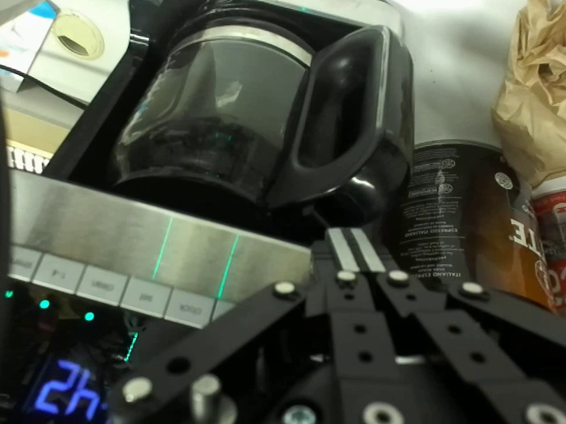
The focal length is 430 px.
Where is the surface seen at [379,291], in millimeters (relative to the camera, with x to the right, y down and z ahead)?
(28, 23, 126)

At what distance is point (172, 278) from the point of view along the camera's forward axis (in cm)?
16.4

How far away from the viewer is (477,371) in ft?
0.278

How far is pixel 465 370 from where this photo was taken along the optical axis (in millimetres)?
86

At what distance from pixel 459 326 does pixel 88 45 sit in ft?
2.046

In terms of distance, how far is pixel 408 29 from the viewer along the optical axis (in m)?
0.340

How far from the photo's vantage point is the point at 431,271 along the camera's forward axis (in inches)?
12.81

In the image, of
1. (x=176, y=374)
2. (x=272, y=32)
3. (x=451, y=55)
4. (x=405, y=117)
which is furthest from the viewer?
(x=451, y=55)

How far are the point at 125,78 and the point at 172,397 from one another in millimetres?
287

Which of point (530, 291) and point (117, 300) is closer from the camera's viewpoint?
point (117, 300)

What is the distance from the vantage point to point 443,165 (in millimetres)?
381

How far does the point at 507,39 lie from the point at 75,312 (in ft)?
1.106

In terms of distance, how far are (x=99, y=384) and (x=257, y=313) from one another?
9.2 centimetres

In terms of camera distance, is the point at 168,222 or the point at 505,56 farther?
the point at 505,56

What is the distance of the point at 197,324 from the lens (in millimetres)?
155

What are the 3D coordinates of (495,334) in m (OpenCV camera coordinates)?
(0.055, 0.032, 0.113)

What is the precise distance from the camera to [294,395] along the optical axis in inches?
3.47

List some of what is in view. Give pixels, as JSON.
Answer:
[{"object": "dark glass carafe", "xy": [220, 112]}]
